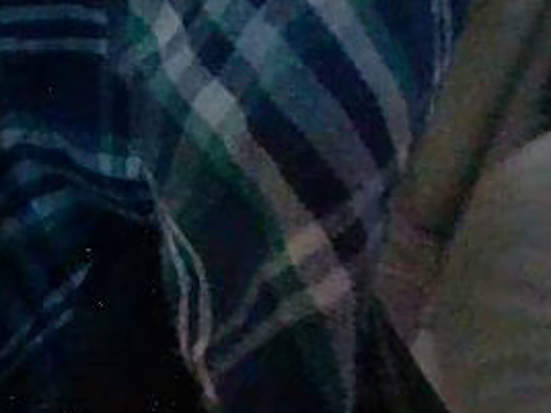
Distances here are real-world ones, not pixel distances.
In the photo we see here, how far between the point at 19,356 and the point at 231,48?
0.167 ft

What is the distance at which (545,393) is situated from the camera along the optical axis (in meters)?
0.510

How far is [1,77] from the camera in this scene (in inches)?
3.25

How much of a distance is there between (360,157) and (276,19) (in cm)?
1.2

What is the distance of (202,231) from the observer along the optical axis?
0.063m

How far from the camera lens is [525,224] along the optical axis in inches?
23.75

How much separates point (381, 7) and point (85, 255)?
4.5 cm

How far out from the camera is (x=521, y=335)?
1.800 ft

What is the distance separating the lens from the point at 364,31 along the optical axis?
0.064 metres

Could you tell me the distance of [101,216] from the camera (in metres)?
0.089

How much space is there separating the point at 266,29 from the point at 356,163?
0.012m

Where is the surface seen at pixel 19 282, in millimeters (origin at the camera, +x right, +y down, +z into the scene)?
(-30, 9, 92)

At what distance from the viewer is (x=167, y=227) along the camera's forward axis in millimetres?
67

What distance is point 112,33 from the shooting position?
0.075 metres

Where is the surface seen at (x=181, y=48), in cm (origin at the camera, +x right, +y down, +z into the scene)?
(-0.8, -1.3, 6.5)

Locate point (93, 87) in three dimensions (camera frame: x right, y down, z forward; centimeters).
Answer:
(-1.8, -1.2, 8.2)
